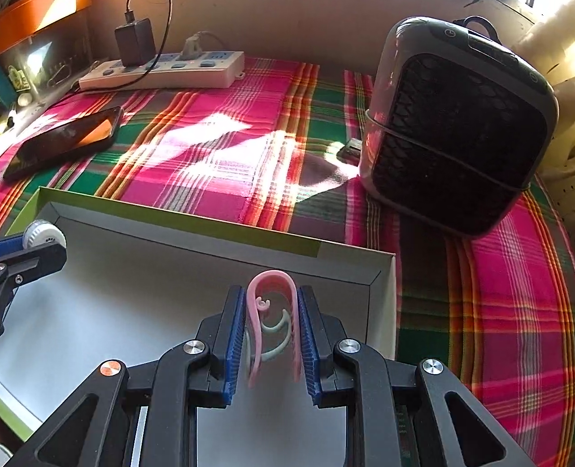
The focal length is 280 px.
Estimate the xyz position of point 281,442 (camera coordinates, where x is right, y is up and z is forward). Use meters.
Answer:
(-0.001, -0.100, 0.105)

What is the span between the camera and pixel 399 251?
0.570 ft

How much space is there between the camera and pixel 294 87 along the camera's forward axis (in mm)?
300

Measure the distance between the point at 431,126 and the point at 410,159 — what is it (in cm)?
2.5

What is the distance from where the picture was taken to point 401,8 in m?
0.271

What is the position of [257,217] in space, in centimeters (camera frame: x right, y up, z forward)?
(-2.0, 1.0, 18.1)

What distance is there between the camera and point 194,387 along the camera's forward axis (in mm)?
65

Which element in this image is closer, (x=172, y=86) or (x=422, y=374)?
(x=422, y=374)

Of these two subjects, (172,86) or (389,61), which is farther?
(172,86)

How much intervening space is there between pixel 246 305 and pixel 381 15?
16.42 inches

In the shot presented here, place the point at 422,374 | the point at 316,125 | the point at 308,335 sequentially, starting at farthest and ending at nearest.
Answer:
the point at 316,125
the point at 308,335
the point at 422,374

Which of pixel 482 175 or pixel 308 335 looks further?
pixel 482 175

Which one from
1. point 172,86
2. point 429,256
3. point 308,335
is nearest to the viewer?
point 308,335

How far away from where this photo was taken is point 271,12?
12.81 inches

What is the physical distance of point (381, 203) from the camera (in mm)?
193

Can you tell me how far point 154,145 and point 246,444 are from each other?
9.42 inches

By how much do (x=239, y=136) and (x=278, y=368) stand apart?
0.189m

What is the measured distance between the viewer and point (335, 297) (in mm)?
149

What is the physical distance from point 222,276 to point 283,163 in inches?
4.15

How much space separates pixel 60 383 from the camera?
0.333 ft

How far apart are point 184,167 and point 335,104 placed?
18.1 cm

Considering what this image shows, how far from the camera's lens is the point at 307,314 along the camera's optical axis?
0.100m

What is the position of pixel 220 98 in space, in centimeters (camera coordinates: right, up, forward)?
(-7.2, 15.0, 27.5)
